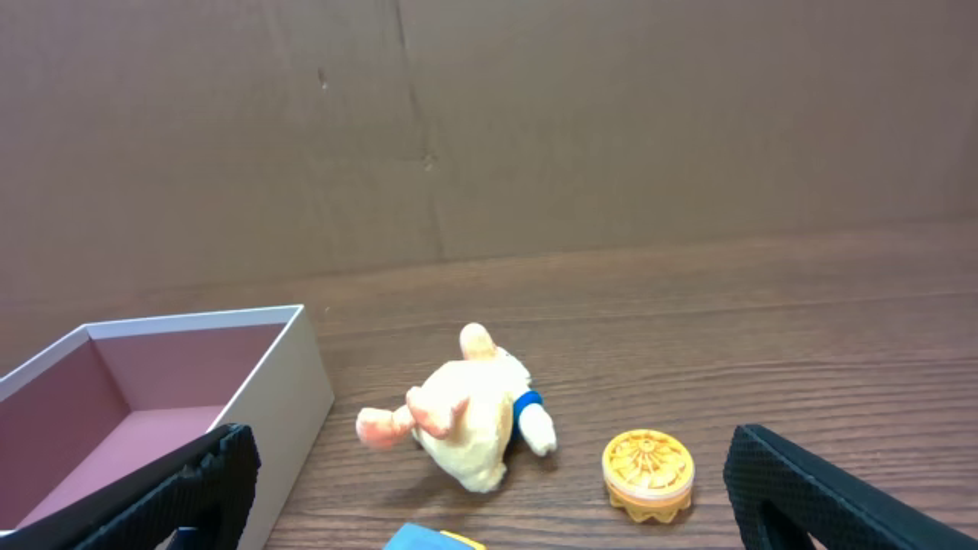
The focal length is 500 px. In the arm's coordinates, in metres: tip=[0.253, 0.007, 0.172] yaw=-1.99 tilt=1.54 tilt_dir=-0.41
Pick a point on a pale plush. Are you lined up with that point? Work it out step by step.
Pale plush: pixel (456, 411)
Where the gripper would land if lowered straight down: below the picture
Gap right in the picture ≈ -0.032 m
Gap up in the picture ≈ 0.147 m
Picture right, in the arm's axes = (cos(yaw), sin(yaw)) = (cos(-1.99), sin(-1.99)) = (-0.407, -0.913)
Picture up, in the arm's axes = (-sin(yaw), cos(yaw)) = (0.913, -0.407)
Move = gap right × picture right + gap up × picture up = -0.032 × (-0.407, -0.913) + 0.147 × (0.913, -0.407) = (0.147, -0.031) m
Goal = tip + move = (0.253, 0.007) + (0.147, -0.031) = (0.400, -0.024) m
Length of the move = √(0.147² + (-0.031)²) = 0.150 m
Lined up (within 0.02 m)? 0.150 ≥ 0.02, so no
